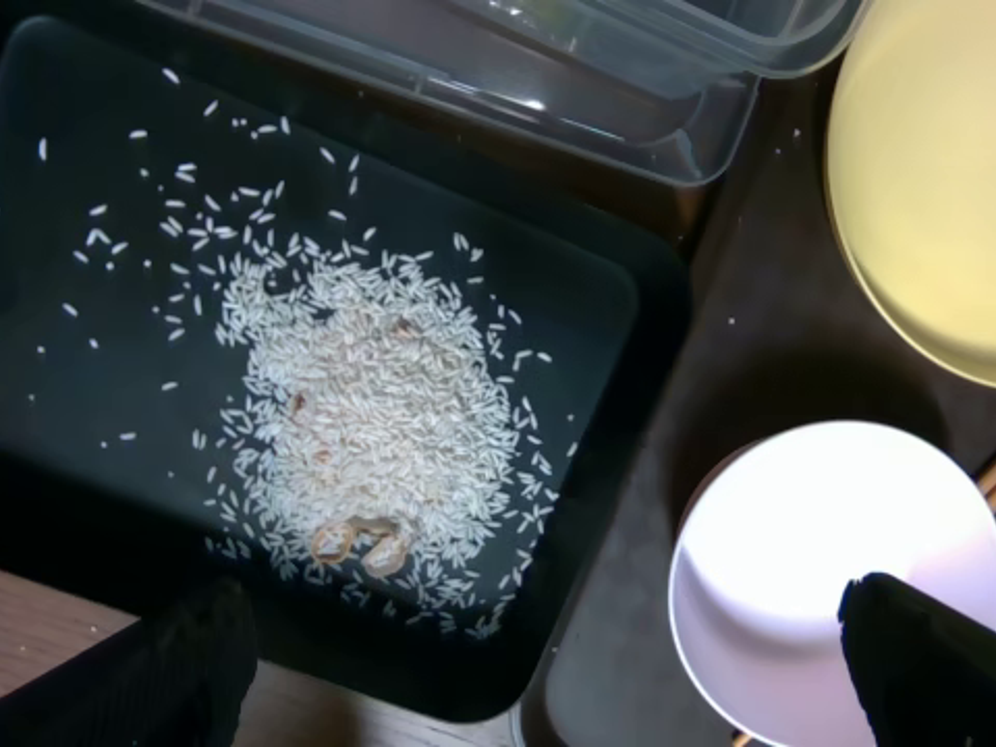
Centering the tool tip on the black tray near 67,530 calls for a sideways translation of 18.2 centimeters to the left.
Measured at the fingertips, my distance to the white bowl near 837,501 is 21.9 centimeters.
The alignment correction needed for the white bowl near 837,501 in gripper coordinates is 12.1 centimeters to the right and 9.6 centimeters down.
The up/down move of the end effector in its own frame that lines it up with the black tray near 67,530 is 9.3 centimeters down.
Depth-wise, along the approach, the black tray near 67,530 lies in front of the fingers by 13.1 centimeters.
